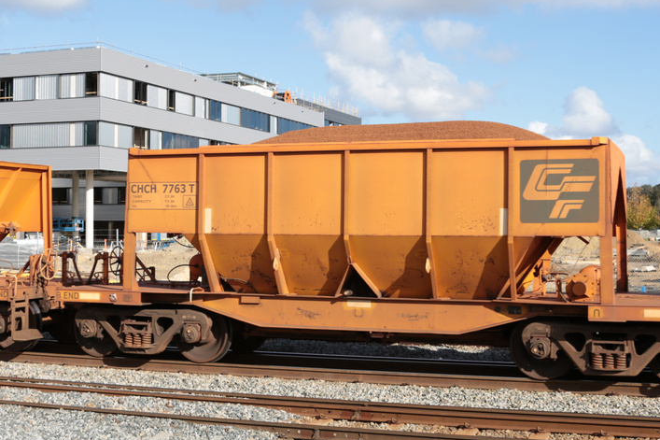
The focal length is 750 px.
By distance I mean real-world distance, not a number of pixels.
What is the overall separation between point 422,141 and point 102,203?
51.8 meters

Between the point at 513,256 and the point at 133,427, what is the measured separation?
5.26m

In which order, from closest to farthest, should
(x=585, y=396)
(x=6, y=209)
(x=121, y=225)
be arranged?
(x=585, y=396), (x=6, y=209), (x=121, y=225)

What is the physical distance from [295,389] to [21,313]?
5.25 m

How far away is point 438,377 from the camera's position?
1056 centimetres

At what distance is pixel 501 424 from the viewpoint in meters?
8.34

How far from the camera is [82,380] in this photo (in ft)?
36.7

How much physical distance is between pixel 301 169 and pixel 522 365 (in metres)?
4.14

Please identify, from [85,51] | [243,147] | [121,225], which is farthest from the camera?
[121,225]

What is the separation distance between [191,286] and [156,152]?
7.13ft

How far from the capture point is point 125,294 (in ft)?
38.3

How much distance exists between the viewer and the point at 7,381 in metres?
10.7

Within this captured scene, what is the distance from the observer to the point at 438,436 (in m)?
7.75

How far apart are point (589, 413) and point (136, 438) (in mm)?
5160

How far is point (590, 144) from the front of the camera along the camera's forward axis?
32.1 ft

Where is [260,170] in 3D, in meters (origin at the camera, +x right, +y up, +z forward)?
(-1.03, 0.74, 11.23)

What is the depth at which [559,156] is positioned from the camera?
9908mm

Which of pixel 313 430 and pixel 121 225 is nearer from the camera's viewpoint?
pixel 313 430

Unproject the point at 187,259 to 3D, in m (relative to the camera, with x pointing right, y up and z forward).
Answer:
(-7.22, -1.98, 38.31)

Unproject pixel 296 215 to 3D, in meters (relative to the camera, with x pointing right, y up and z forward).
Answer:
(-0.49, 0.07, 10.96)

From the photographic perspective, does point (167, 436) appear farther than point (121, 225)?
No

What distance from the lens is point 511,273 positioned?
33.2ft

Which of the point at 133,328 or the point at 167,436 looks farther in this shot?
the point at 133,328
